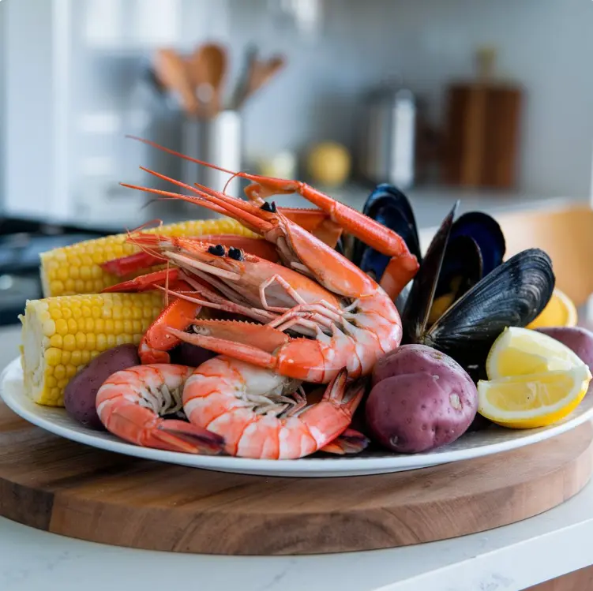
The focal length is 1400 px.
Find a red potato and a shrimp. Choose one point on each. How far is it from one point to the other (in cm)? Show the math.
Red potato: at (419, 400), depth ≈ 63.3 cm
Shrimp: at (311, 260), depth ≈ 71.4 cm
Difference across the image ≈ 8.1 cm
Depth difference = 71.4 − 63.3 = 8.1 cm
Distance = √(difference across the image² + depth difference²) = √(8.1² + 8.1²) = 11.5 cm
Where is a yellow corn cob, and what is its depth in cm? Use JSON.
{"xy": [103, 249], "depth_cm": 75.9}
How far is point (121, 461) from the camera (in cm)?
65.4
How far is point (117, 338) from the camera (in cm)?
70.6
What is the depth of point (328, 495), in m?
0.621
